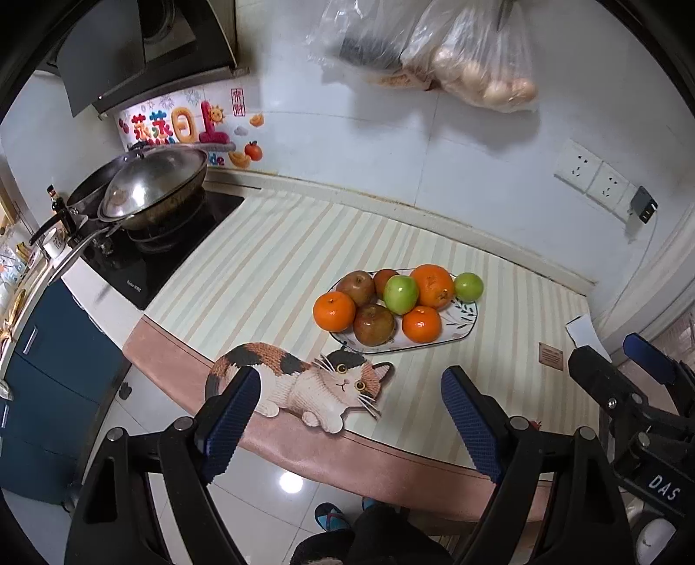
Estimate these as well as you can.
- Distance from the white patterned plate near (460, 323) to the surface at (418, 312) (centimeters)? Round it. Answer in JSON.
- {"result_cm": 10}
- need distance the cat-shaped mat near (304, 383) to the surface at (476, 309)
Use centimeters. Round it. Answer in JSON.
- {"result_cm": 33}
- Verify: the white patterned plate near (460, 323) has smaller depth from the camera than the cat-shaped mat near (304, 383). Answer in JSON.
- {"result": false}
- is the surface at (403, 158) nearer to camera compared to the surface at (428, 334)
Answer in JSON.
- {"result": false}
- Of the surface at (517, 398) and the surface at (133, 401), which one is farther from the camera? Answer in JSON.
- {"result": "surface at (133, 401)"}
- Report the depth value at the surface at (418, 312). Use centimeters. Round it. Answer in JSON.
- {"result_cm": 41}
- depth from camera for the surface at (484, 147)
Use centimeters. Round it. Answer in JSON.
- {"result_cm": 41}
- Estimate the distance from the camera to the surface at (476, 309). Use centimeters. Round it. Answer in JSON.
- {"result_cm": 45}
